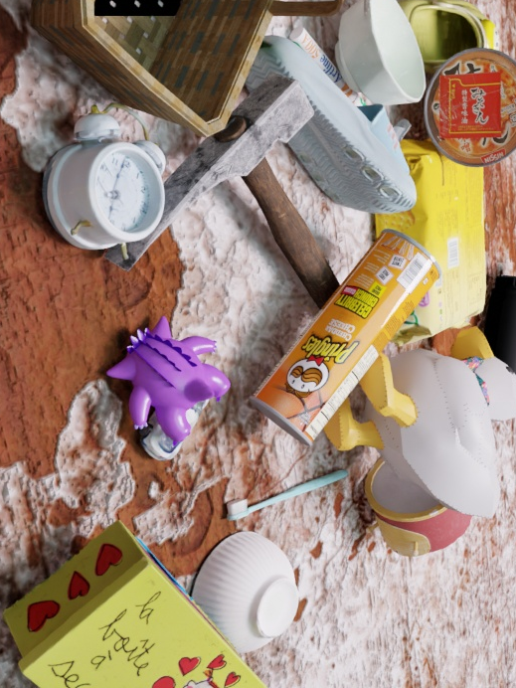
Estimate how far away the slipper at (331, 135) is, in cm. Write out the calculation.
Opposite edges: (266, 35), (399, 212)
True size across the view ≈ 21.3 cm
Size in pixels = √((399 − 266)² + (212 − 35)²) = 221 px
Focal length ≈ 910 px
Distance from the camera = focal length × true size ÷ size in pixels = 910 × 21.3 ÷ 221 = 87.7 cm
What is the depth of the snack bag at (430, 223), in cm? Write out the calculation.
Opposite edges: (427, 142), (432, 333)
True size across the view ≈ 22.3 cm
Size in pixels = √((432 − 427)² + (333 − 142)²) = 191 px
Distance from the camera = focal length × true size ÷ size in pixels = 910 × 22.3 ÷ 191 = 106.2 cm
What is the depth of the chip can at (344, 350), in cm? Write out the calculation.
Opposite edges: (431, 256), (290, 435)
True size across the view ≈ 22.3 cm
Size in pixels = √((431 − 290)² + (435 − 256)²) = 228 px
Distance from the camera = focal length × true size ÷ size in pixels = 910 × 22.3 ÷ 228 = 89.0 cm
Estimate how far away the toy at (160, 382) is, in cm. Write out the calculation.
Opposite edges: (212, 340), (134, 427)
True size across the view ≈ 9.8 cm
Size in pixels = √((212 − 134)² + (427 − 340)²) = 117 px
Distance from the camera = focal length × true size ÷ size in pixels = 910 × 9.8 ÷ 117 = 76.2 cm
